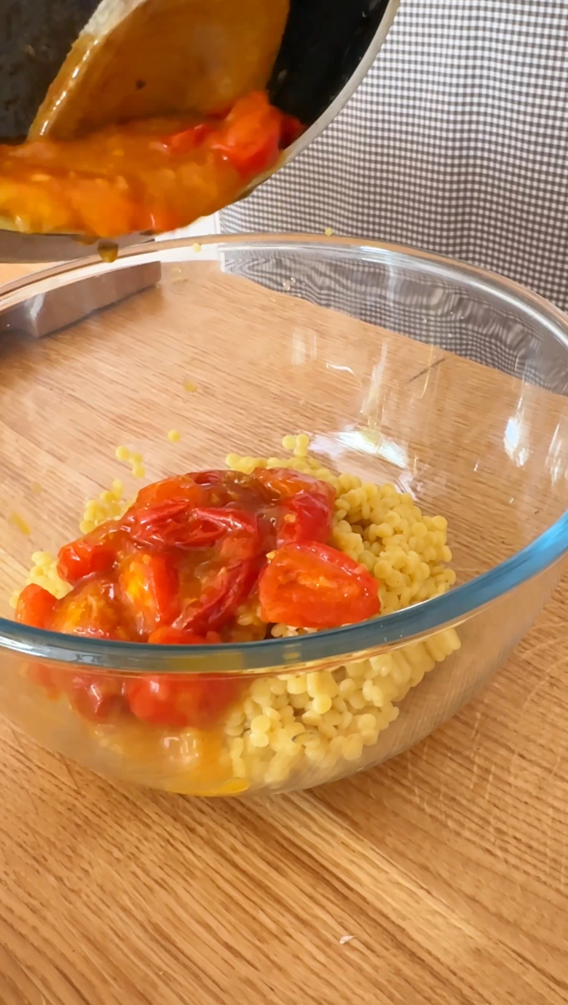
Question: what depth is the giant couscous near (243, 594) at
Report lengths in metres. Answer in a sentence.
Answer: The distance from the camera to the giant couscous near (243, 594) is 0.396 metres.

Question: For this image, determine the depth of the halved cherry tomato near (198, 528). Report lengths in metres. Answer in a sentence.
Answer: In camera coordinates, the halved cherry tomato near (198, 528) has a depth of 0.418 metres.

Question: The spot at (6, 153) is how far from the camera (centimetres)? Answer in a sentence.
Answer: From the lens, the spot at (6, 153) is about 35.3 centimetres away.

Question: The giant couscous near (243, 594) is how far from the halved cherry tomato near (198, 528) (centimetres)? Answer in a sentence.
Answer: The halved cherry tomato near (198, 528) and the giant couscous near (243, 594) are 3.3 centimetres apart.

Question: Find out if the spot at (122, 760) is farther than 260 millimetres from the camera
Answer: yes

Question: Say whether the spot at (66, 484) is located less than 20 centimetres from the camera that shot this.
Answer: no

